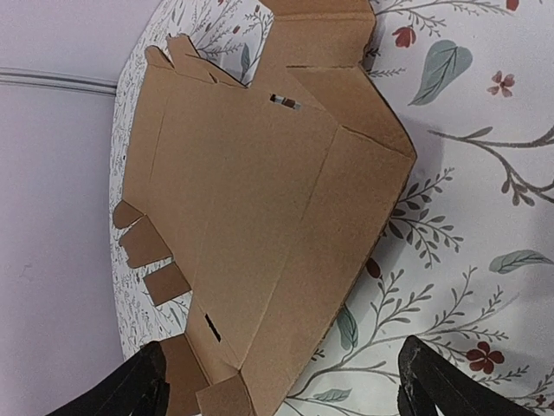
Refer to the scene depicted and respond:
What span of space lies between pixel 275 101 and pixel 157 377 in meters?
0.153

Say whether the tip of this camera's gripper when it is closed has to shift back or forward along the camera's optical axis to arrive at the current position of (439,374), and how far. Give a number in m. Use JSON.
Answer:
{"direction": "back", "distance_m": 0.028}

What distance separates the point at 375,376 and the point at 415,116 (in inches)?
4.63

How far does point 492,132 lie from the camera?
0.281 ft

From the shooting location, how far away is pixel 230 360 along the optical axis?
0.196m

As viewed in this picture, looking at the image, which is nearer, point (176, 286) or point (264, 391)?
point (264, 391)

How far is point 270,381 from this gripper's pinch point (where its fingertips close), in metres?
0.081

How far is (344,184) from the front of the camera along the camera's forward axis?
125 mm

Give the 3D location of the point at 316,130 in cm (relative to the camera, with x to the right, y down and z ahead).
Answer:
(1.9, -3.7, 14.2)

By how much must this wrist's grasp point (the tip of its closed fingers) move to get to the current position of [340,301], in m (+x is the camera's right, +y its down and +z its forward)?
(0.024, -0.014, 0.022)

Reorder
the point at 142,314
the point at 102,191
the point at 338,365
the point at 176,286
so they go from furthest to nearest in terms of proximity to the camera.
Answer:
the point at 102,191 → the point at 142,314 → the point at 176,286 → the point at 338,365

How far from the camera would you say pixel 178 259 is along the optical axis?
273 mm

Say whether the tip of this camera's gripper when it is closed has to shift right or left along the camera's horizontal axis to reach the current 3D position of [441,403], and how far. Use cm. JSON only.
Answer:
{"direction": "right", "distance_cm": 4.5}

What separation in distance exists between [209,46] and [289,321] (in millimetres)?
243

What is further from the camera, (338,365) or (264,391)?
(264,391)

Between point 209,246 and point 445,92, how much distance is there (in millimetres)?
189

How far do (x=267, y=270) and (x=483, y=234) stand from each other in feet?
0.381

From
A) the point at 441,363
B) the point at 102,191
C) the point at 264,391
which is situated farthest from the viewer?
the point at 102,191

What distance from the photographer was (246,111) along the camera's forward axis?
0.191 meters

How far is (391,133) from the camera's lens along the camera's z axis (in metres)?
0.091

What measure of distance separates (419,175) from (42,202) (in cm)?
71.4

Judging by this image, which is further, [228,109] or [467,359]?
[228,109]

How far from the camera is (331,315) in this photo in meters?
0.118

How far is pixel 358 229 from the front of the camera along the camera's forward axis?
113 mm

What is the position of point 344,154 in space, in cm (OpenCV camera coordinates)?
(2.9, -2.3, 12.6)

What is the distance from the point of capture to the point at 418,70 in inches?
4.19

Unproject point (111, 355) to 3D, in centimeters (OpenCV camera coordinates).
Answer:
(-39.6, 35.3, 56.1)
